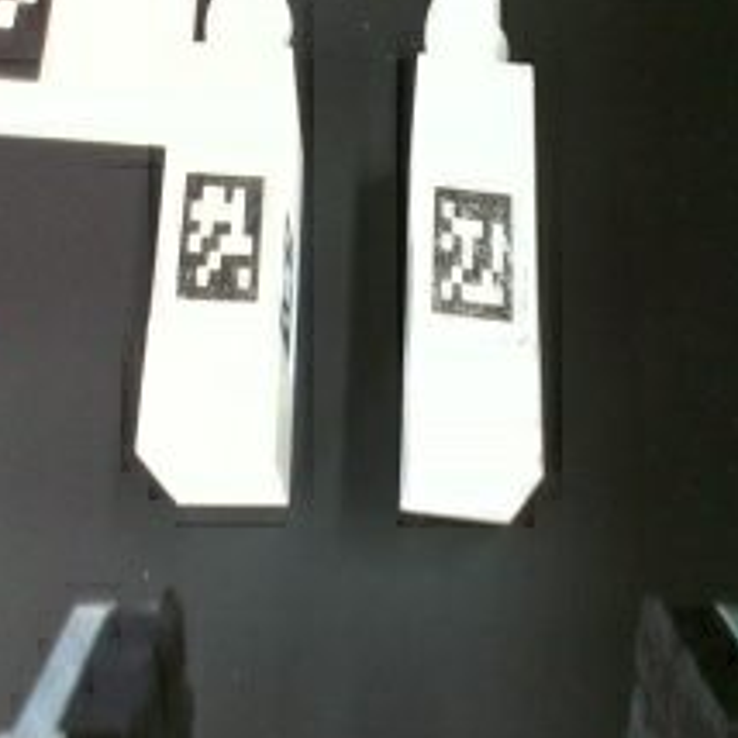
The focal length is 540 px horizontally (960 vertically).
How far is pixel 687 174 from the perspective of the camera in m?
0.173

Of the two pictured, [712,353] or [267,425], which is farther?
[712,353]

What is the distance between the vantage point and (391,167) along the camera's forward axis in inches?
6.75

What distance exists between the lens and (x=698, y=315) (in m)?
0.164

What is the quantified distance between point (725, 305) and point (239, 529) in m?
0.149

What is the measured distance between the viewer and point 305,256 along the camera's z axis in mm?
165

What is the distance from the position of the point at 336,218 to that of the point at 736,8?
14.6cm

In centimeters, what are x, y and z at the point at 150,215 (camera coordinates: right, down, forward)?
(-6.7, -2.6, 16.7)

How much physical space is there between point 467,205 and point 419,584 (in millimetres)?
58

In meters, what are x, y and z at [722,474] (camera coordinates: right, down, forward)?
(0.100, 0.017, 0.154)

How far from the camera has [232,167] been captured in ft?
0.450

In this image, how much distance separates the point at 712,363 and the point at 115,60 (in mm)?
192

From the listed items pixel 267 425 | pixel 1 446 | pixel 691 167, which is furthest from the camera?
pixel 691 167

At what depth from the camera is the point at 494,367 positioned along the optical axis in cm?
12.8

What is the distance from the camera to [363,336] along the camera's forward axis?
160 mm

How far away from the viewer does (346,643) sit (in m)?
0.143

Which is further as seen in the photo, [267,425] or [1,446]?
[1,446]

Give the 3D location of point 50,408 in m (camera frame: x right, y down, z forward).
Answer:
(-0.089, 0.006, 0.154)

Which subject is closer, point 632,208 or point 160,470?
point 160,470

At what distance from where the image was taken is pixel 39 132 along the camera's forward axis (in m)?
0.172

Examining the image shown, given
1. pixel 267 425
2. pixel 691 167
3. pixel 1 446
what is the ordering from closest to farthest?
pixel 267 425
pixel 1 446
pixel 691 167
